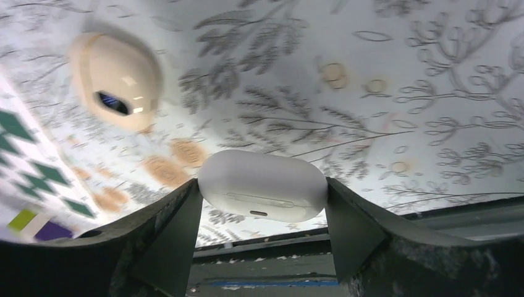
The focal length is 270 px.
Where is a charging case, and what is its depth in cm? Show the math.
Location: (270, 187)
Endpoints: (198, 176), (327, 195)
Span in the image = √((327 − 198)² + (195 − 176)²) = 130 px
Real span ≈ 6.3 cm
Distance = focal length × real span ÷ span in the image = 270 × 6.3 ÷ 130 = 13.1 cm
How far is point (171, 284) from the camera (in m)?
0.101
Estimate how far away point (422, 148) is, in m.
0.136
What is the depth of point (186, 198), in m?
0.119
